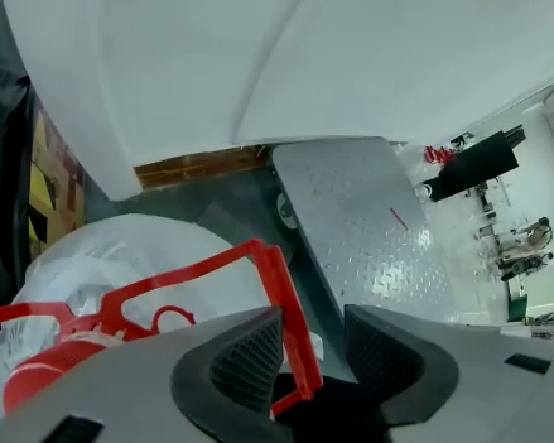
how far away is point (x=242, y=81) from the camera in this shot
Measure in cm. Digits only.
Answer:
30.1
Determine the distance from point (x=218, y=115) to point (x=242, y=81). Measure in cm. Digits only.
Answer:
9.2
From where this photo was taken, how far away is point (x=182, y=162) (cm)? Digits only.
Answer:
46.1
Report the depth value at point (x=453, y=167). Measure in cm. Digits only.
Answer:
145.8
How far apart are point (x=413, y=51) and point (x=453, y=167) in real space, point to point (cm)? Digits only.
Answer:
195.4
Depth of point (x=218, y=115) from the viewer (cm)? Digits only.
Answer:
36.5
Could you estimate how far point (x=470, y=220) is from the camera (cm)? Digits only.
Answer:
241.5
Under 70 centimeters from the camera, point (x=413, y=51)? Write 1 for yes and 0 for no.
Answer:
1
